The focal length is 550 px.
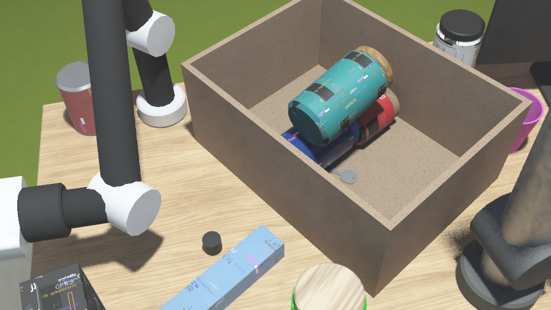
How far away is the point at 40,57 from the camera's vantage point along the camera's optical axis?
2143mm

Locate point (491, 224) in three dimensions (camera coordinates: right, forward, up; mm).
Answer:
(264, 672, -84)

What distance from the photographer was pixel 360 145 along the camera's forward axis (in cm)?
92.7

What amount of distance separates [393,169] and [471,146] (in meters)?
0.13

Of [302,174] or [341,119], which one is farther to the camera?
[341,119]

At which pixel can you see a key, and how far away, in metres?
(344, 175), 0.882 metres

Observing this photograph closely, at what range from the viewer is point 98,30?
2.231ft

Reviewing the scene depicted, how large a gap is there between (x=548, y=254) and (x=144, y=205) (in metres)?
0.48

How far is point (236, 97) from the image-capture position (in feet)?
3.09

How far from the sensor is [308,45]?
1.00m

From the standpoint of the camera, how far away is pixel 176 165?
2.990ft

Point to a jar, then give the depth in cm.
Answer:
(340, 95), 77.0 cm

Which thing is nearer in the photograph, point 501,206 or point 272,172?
point 501,206

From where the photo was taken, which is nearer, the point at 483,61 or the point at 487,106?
the point at 487,106

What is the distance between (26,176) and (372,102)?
1.34 meters

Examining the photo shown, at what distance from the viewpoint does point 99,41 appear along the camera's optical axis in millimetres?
680

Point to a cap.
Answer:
[212,243]

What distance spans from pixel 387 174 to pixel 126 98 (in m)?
0.43

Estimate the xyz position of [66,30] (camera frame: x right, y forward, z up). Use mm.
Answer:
(-854, 2251, 508)

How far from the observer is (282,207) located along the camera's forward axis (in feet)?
2.69
